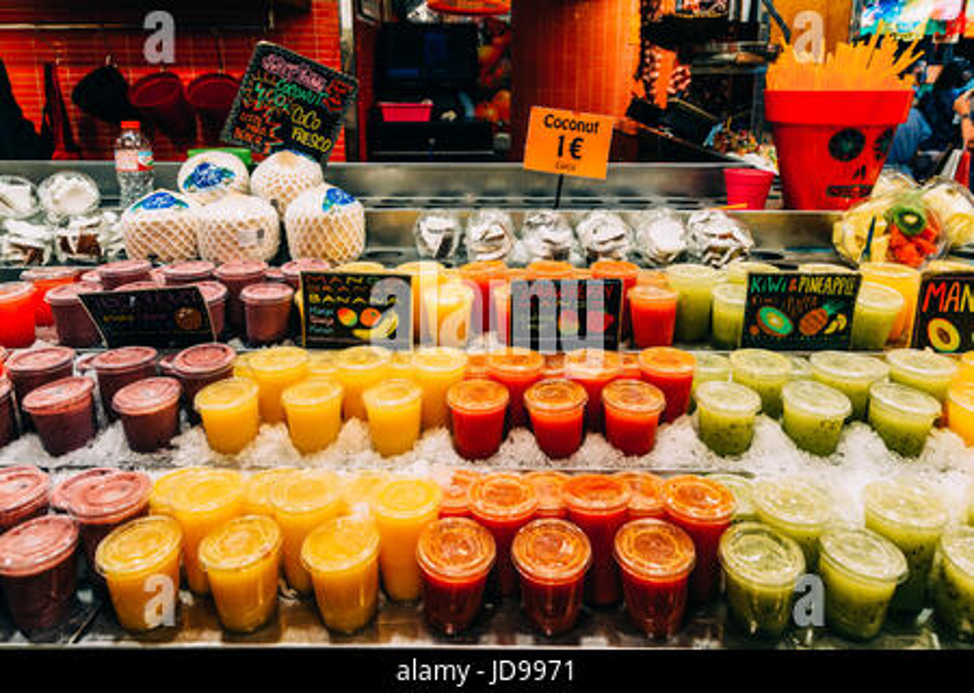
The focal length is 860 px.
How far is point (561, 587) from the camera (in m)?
0.823
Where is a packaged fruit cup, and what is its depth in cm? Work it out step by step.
Pixel: (907, 531)
Endpoints: (899, 477), (920, 609)
Size in pixels = sqrt((920 - 899)^2 + (609 - 477)^2) = 134 px
Physical size: about 13.4 cm
Distance from the camera = focal length * physical size / size in pixels = 860 * 13.4 / 134 = 86.0 cm
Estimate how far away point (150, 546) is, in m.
0.834
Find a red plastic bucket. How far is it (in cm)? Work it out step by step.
Pixel: (832, 141)
Endpoints: (782, 176), (912, 92)
Size in pixels = sqrt((912 - 782)^2 + (176 - 92)^2) = 155 px
Physical size: about 23.8 cm
Distance from the camera = focal length * physical size / size in pixels = 860 * 23.8 / 155 = 132.1 cm
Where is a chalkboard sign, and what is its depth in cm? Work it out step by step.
Pixel: (288, 105)
Endpoints: (230, 111), (353, 98)
Size in pixels = sqrt((353 - 230)^2 + (111 - 98)^2) = 124 px
Physical size: about 19.3 cm
Distance from the camera = focal length * physical size / size in pixels = 860 * 19.3 / 124 = 133.9 cm
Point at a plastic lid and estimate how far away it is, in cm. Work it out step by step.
Pixel: (864, 555)
Endpoints: (819, 540), (907, 570)
Size in pixels = sqrt((907 - 819)^2 + (570 - 540)^2) = 93 px
Physical size: about 9.1 cm
Distance from the camera = focal length * physical size / size in pixels = 860 * 9.1 / 93 = 84.2 cm
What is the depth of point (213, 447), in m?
0.976
